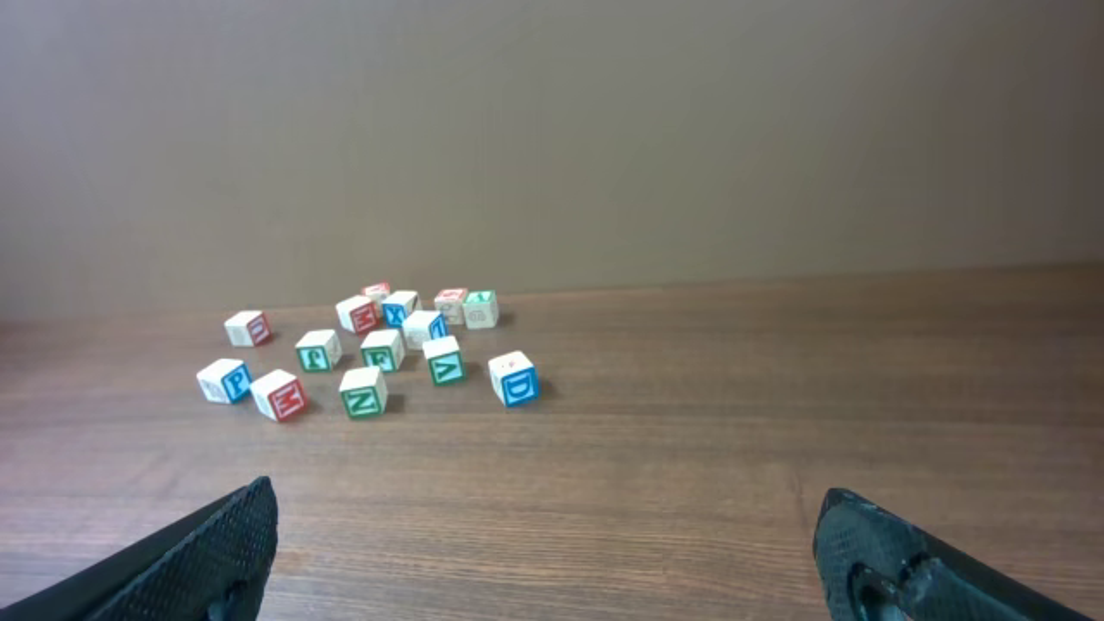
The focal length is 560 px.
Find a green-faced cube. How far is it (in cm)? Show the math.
Position in the image: (363, 388)
Edge pixels: (363, 368), (363, 418)
Size in pixels = 418 - 368 = 50 px
Real size: about 4.2 cm
Distance = focal length * real size / size in pixels = 560 * 4.2 / 50 = 47.0 cm
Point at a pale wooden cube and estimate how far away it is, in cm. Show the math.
Position in the image: (225, 378)
Edge pixels: (203, 392), (246, 371)
Size in pixels = sqrt((246 - 203)^2 + (392 - 371)^2) = 48 px
Real size: about 4.3 cm
Distance = focal length * real size / size in pixels = 560 * 4.3 / 48 = 50.2 cm
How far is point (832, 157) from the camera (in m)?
0.551
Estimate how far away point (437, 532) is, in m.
0.345
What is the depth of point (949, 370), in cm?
42.4
